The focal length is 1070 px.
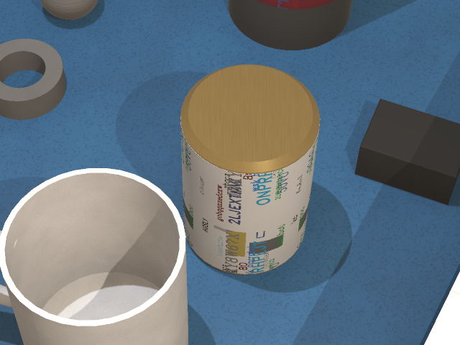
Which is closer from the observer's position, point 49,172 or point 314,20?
point 49,172

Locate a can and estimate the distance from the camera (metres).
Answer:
[247,167], 0.543 metres

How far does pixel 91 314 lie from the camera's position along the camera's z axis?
60.9cm

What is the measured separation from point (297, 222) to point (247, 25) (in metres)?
0.184

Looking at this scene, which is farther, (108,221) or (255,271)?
(255,271)

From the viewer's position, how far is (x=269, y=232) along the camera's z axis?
59.3 cm

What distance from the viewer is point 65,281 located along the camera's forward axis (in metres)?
0.615

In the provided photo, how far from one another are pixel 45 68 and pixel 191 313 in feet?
0.645

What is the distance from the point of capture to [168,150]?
684mm

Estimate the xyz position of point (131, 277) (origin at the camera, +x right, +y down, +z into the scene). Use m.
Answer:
(-0.057, 0.061, 0.624)

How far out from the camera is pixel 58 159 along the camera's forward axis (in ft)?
2.223

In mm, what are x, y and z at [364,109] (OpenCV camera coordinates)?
(89, -42, 707)

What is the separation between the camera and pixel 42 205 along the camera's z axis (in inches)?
21.58

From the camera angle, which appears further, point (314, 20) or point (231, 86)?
point (314, 20)

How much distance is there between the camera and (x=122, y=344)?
515mm

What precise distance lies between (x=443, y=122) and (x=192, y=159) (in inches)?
7.29

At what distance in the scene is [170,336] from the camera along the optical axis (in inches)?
21.42

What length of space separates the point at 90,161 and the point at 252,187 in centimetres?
16.0
